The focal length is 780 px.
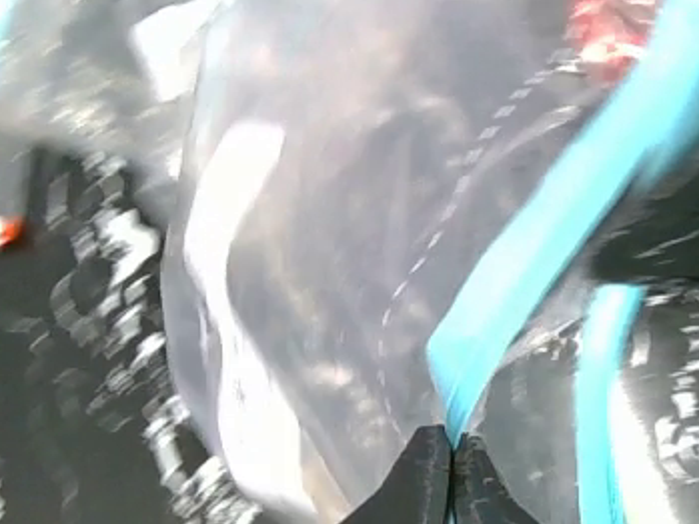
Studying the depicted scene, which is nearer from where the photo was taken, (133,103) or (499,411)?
(499,411)

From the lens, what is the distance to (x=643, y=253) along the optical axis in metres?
0.215

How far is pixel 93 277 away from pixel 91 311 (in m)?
0.020

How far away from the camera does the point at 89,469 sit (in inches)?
18.00

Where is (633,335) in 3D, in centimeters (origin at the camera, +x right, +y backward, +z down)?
(16.1, -42.4, 4.1)

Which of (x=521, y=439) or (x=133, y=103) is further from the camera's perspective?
(x=133, y=103)

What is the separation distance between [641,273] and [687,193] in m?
0.032

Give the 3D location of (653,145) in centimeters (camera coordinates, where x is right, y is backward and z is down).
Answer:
(7.5, -18.8, -2.9)

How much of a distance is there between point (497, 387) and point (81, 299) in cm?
24.4

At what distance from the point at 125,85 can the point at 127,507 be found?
9.40 inches

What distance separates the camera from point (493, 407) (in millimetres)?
429

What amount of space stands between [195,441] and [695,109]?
344 millimetres

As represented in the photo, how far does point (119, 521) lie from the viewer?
0.450 m

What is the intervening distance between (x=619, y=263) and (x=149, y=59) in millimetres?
334

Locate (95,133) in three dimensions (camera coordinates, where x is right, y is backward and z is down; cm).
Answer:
(-14.4, -48.3, -7.3)

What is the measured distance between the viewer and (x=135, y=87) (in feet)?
1.553

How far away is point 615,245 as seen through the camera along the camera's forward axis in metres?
0.219

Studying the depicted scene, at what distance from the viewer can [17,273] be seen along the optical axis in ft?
1.581

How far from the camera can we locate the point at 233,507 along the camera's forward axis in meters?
0.441

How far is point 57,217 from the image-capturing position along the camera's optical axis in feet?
1.587
